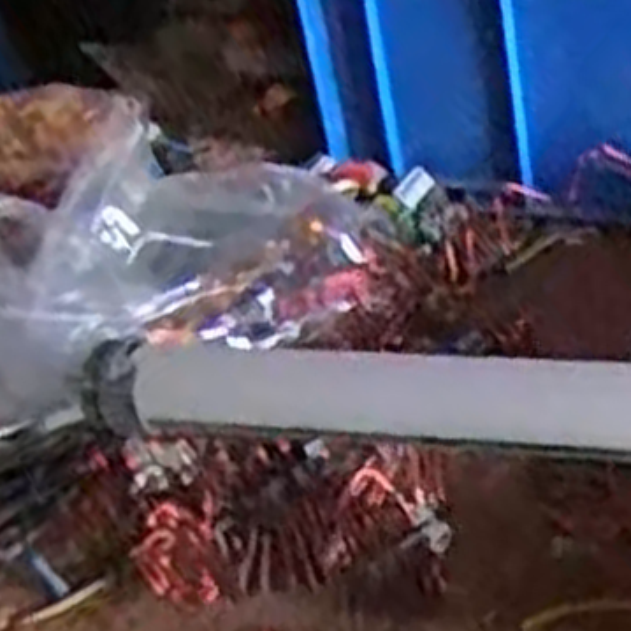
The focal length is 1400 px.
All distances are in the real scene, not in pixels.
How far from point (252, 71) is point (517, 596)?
497 millimetres

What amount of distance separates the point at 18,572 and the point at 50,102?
35.5 centimetres

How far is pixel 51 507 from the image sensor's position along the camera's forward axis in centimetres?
70.4

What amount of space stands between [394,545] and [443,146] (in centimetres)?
35.6

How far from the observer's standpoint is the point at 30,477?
0.716 metres

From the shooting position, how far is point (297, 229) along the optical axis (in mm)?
784

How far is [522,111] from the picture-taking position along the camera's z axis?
2.769 feet

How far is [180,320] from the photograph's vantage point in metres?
0.734

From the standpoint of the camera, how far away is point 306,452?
689mm

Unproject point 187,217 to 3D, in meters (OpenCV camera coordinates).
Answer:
(-0.068, -0.053, 0.765)

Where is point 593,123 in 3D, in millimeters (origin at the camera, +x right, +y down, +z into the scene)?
(166, -115, 825)

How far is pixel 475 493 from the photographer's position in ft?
2.145

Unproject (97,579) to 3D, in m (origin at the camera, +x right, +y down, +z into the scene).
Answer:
(-0.101, 0.123, 0.671)

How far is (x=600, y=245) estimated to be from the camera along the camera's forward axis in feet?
2.757

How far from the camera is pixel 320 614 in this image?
2.021 feet

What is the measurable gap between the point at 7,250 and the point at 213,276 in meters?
0.137
